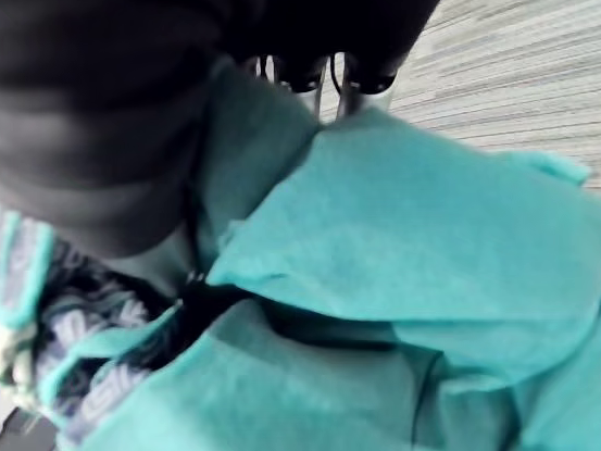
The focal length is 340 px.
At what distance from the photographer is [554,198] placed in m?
0.08

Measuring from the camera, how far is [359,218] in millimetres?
76

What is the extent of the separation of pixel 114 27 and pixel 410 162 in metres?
0.06

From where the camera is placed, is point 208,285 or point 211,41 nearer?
point 211,41

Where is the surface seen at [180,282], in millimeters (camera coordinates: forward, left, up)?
(85, 30, -14)

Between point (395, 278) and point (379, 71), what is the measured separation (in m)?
0.06

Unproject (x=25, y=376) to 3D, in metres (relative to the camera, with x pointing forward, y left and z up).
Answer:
(0.082, 0.069, -0.038)

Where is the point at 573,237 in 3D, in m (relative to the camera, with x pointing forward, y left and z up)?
(0.078, -0.061, -0.003)

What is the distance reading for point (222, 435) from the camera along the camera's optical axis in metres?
0.07

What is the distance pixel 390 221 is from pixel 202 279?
4.8 centimetres

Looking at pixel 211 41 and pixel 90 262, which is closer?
pixel 211 41

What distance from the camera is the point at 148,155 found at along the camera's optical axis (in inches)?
2.56

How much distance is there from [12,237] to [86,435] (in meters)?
0.05

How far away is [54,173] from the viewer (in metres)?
0.06

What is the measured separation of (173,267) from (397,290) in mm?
53

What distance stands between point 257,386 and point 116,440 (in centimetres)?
3.4

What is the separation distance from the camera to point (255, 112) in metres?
0.08

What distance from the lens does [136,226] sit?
0.07m

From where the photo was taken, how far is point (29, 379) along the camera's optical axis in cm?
8.2

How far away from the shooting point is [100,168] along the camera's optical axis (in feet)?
0.20
